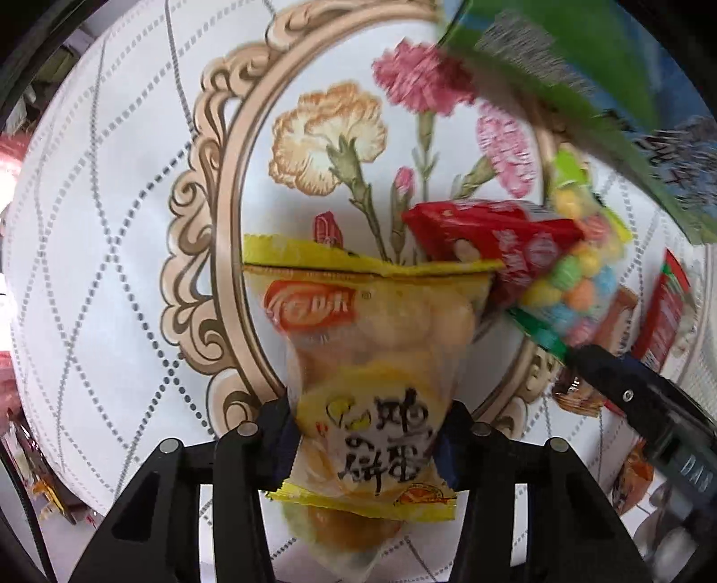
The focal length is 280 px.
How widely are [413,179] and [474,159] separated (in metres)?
0.025

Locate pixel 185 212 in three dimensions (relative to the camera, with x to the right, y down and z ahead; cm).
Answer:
(-6.5, -3.3, 8.2)

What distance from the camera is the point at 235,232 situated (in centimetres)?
8.5

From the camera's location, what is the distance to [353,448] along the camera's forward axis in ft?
0.253

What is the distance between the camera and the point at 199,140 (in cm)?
7.8

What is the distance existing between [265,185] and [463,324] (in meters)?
0.076

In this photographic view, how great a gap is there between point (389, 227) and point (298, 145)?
0.140ft

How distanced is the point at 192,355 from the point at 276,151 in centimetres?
8.2

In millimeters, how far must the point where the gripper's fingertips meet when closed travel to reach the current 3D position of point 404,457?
56

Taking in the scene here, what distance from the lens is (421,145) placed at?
0.082 metres

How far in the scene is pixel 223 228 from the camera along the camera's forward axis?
85 millimetres

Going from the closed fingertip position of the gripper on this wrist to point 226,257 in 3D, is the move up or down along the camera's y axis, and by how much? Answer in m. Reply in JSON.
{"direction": "up", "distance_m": 0.051}

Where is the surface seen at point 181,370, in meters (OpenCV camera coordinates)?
(-0.073, 0.027, 0.092)

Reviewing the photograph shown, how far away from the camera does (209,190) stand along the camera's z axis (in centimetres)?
8.2

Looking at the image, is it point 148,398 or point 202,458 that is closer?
point 202,458

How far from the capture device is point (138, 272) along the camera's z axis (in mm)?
84

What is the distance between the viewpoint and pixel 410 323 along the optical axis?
0.231 ft

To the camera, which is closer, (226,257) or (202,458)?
(202,458)

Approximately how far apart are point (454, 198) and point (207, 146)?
92 millimetres

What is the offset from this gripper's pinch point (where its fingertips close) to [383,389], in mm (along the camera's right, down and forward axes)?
(6, -11, -58)

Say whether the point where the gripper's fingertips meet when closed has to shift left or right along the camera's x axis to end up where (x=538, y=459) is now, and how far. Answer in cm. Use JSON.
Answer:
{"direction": "right", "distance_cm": 5.4}

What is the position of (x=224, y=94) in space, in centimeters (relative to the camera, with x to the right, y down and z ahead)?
(-5.5, -8.4, 7.7)

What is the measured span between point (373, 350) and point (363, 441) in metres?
0.030

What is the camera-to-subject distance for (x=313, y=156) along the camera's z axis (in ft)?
0.271

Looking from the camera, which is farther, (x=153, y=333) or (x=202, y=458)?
(x=153, y=333)
